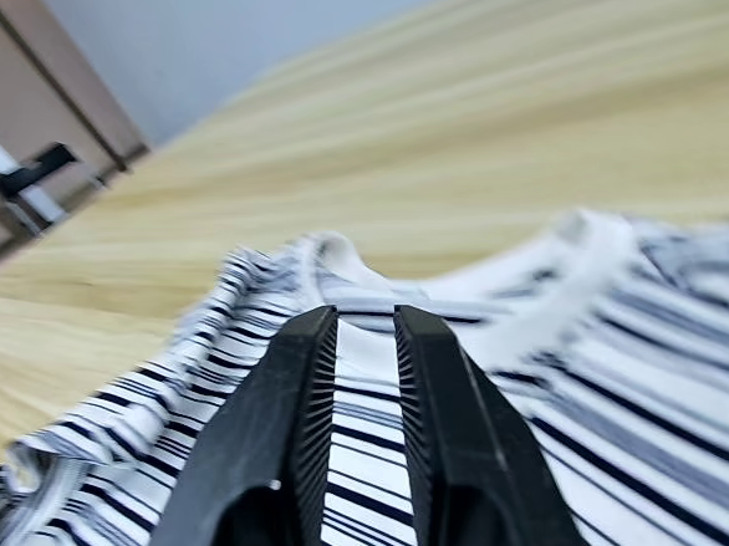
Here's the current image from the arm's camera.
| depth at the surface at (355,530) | 0.115 meters |
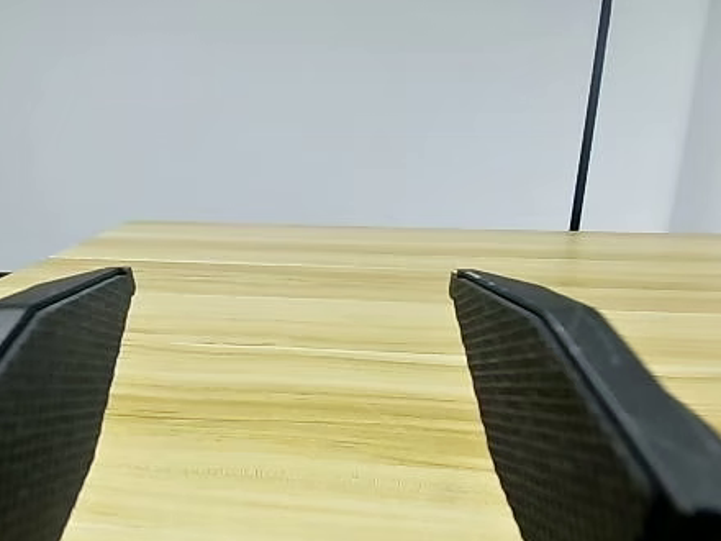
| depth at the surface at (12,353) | 0.058 meters |
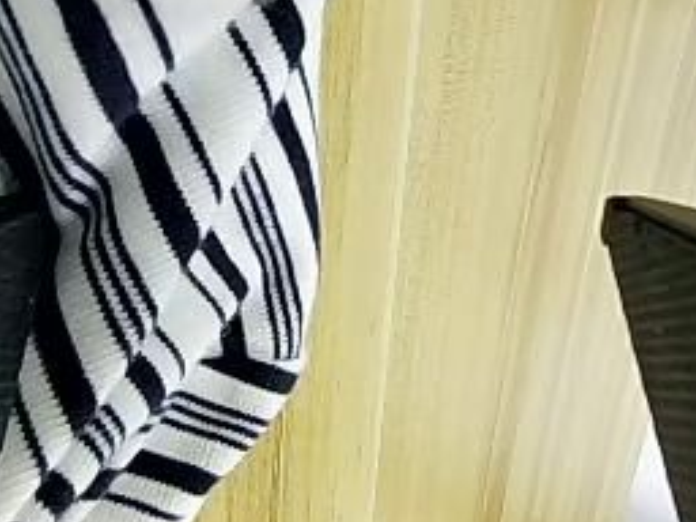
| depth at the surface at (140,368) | 0.107 meters |
